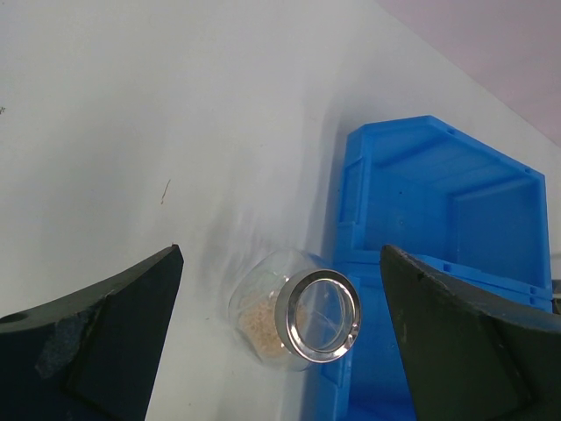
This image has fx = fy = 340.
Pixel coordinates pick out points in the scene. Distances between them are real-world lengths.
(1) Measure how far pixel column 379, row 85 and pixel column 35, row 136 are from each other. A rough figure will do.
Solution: 40 centimeters
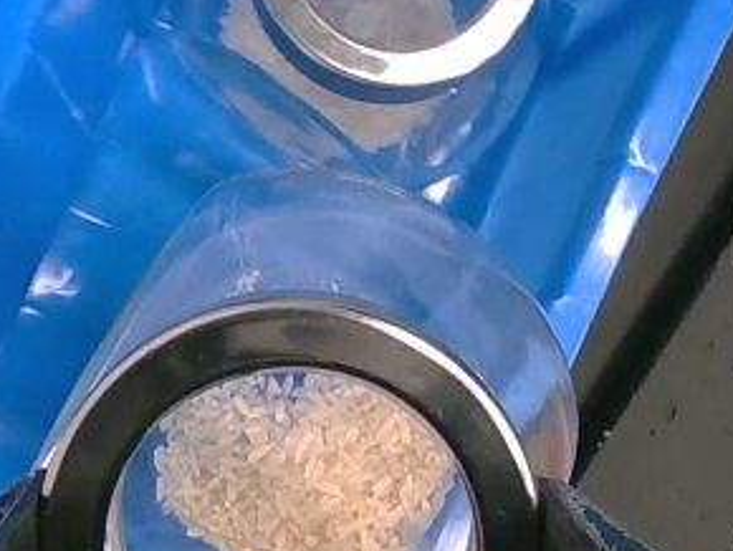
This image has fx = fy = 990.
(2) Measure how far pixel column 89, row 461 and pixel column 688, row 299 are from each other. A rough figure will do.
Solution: 27 centimeters
